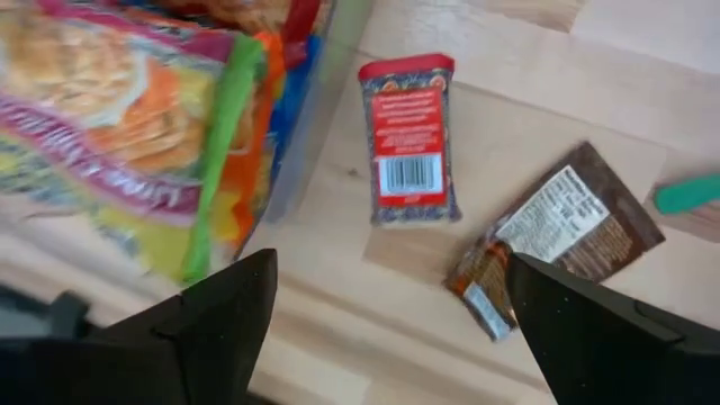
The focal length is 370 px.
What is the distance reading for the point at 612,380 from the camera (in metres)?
0.068

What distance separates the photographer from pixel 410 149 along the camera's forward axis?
177mm

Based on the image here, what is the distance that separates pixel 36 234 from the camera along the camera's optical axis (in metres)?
0.309

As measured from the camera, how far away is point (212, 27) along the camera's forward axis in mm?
172

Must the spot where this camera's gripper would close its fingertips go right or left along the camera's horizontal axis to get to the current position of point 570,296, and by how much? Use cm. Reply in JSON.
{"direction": "right", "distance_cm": 3.4}

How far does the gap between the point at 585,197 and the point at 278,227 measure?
0.205 metres

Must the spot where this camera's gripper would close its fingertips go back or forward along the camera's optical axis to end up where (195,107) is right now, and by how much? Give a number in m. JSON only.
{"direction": "forward", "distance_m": 0.029}

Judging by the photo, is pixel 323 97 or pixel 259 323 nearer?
pixel 259 323

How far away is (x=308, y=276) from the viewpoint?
0.271m

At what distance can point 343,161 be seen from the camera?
0.251 metres

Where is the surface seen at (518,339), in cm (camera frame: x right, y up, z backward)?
(10.9, -9.4, -25.2)

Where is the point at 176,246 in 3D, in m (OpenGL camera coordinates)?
(-0.083, -0.019, -0.164)

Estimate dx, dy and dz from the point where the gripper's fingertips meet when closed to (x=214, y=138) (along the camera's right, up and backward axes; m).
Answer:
(-0.070, 0.045, -0.039)

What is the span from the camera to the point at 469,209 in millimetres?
243

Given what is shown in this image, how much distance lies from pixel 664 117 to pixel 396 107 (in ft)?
0.545

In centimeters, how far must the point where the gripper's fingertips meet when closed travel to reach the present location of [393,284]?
15.7

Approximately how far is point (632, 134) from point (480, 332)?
0.158 m

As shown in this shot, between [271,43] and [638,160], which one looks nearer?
[271,43]

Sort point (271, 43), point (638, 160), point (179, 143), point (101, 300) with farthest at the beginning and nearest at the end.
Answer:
point (101, 300) → point (638, 160) → point (271, 43) → point (179, 143)

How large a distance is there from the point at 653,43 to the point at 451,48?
0.113m

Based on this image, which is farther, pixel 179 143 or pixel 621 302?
pixel 179 143

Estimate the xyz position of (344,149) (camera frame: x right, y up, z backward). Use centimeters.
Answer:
(-1.1, 3.7, -25.0)

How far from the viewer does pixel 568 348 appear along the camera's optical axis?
0.079 metres

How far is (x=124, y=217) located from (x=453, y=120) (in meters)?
0.188

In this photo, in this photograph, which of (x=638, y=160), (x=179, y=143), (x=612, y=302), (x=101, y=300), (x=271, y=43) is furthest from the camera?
(x=101, y=300)

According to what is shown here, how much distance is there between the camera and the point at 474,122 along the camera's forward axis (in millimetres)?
232

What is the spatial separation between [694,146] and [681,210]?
0.126 ft
